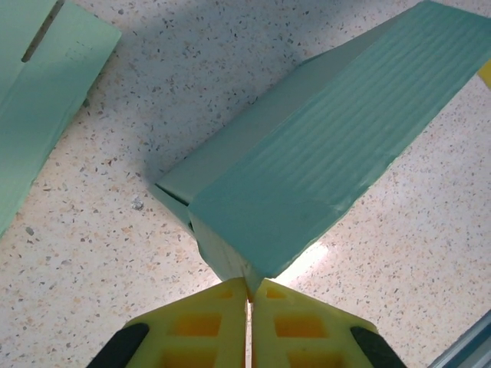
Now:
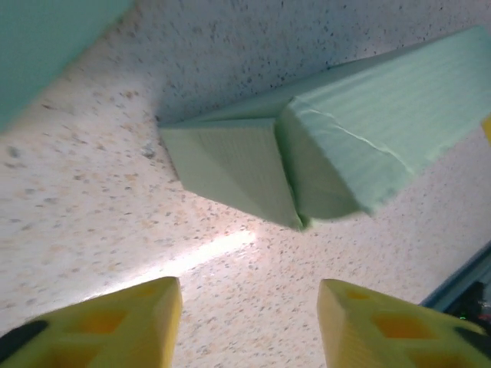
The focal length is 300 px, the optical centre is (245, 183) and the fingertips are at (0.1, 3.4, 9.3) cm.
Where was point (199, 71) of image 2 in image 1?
[166, 124]
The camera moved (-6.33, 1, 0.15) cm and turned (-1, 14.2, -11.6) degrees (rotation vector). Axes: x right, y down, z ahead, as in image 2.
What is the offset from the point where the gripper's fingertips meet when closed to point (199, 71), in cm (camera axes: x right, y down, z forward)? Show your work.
Match in image 1: (166, 124)
Lens distortion: small
With the camera's turn undone = (166, 124) rotated by (1, -14.2, 11.6) degrees = (95, 88)
Shift in x = 95 - 199 = -104 px
Pixels from centre = 95 - 245 = -150 px
Depth = (focal length * move right - pixels from centre * move ahead) / shift = (300 * (-6.33) - (-150) * 0.15) / (-104) = (-1899 - (-22.5)) / (-104) = -1876.5 / (-104) = 18.0 cm
Right of the camera = (x - centre x) * depth / focal length = (199 - 245) * 18.0 / 300 = -2.8 cm
Down from the camera = (y - centre y) * depth / focal length = (71 - 183) * 18.0 / 300 = -6.7 cm
Offset = (right, down, depth) - fingertips = (-2.8, -6.7, 18.0) - (0.1, 3.4, 9.3) = (-2.9, -10.1, 8.7) cm
Between the fingers? no
